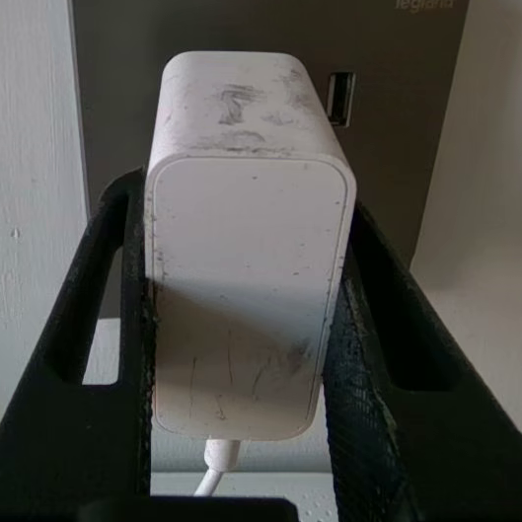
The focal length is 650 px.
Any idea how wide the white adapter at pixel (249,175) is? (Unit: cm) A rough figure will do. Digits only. 3
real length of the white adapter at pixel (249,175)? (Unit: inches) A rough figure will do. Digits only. 3
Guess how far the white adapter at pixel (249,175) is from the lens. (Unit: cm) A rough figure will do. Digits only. 9
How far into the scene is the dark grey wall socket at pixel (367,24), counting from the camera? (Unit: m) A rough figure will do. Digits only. 0.14
